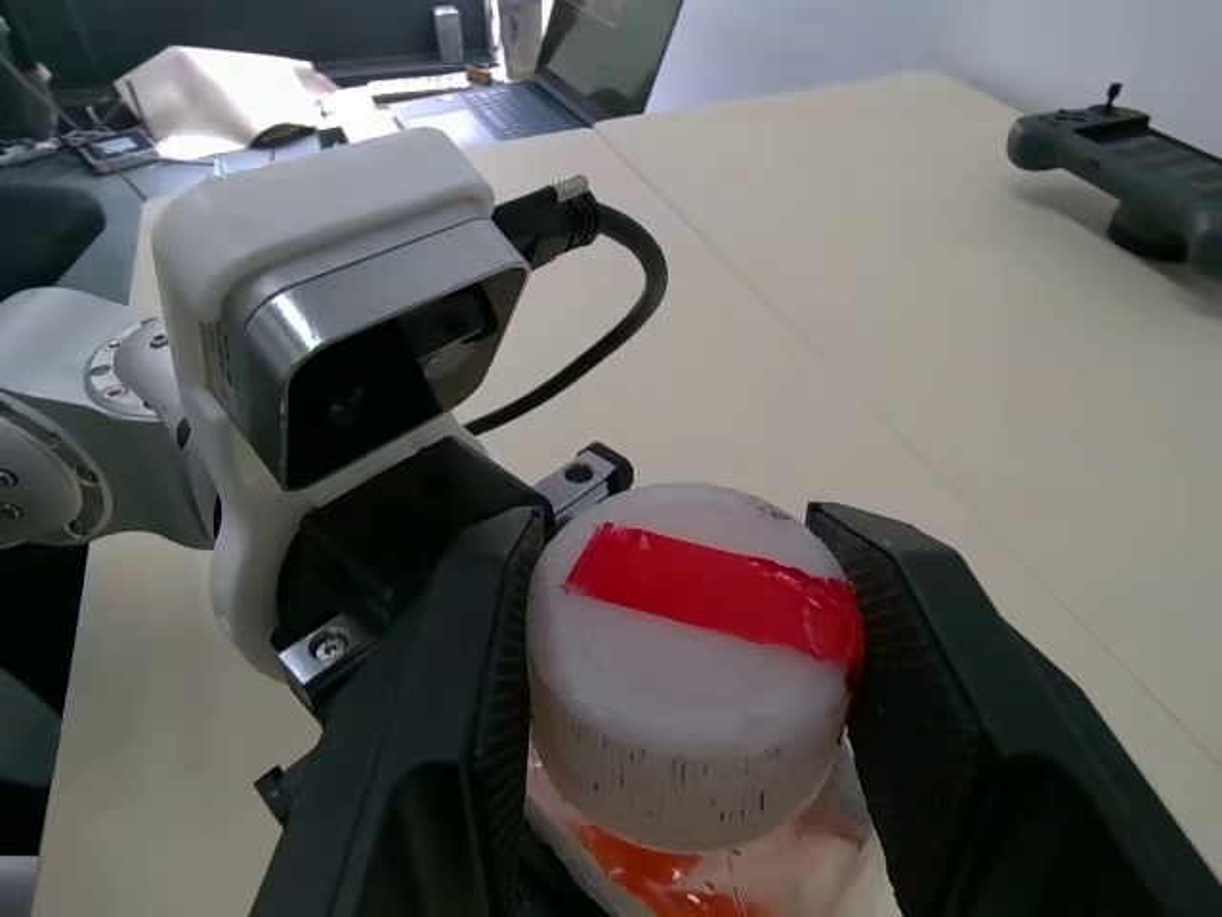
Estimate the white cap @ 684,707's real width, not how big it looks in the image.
34 mm

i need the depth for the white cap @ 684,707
74 mm

